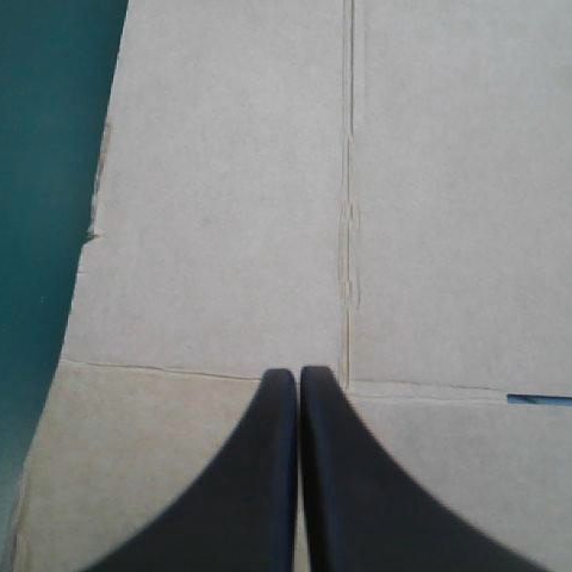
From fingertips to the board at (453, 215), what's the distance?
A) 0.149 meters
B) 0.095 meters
A)
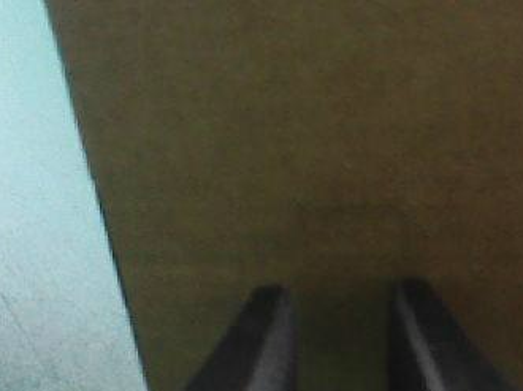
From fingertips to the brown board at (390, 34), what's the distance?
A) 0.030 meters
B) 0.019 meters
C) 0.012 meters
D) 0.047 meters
D)
